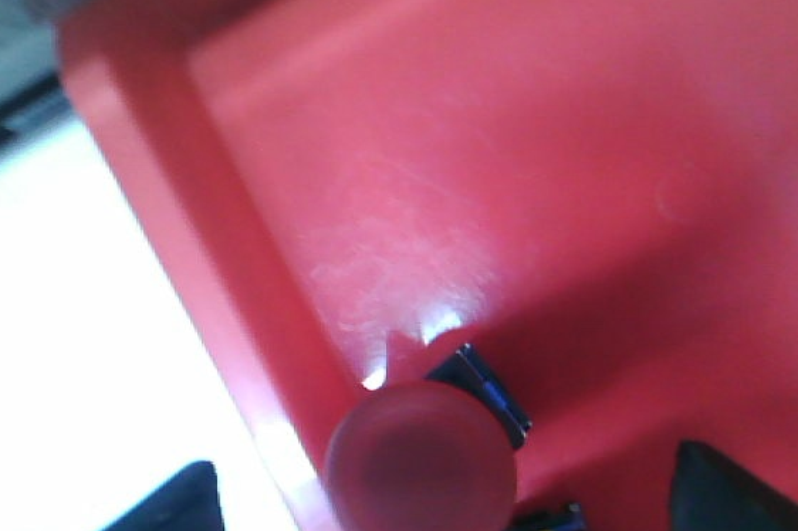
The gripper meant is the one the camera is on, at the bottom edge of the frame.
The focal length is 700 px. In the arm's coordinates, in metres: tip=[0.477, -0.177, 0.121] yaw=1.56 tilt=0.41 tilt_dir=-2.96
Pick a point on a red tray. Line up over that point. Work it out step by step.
Red tray: pixel (632, 190)
Where the gripper would land: (464, 487)
Error right in the image ≈ 0.045 m
Error up in the image ≈ 0.069 m
Image right, in the arm's axes = (cos(yaw), sin(yaw)) = (cos(1.56), sin(1.56)) = (0.011, 1.000)
Image up, in the arm's axes = (-sin(yaw), cos(yaw)) = (-1.000, 0.011)
Move = error right · image right + error up · image up = 0.045 · (0.011, 1.000) + 0.069 · (-1.000, 0.011) = (-0.069, 0.046) m
New position = tip + move = (0.477, -0.177) + (-0.069, 0.046) = (0.408, -0.131) m
Distance to move = √((-0.069)² + 0.046²) = 0.083 m
Lined up already (within 0.02 m)? 0.083 ≥ 0.02, so no
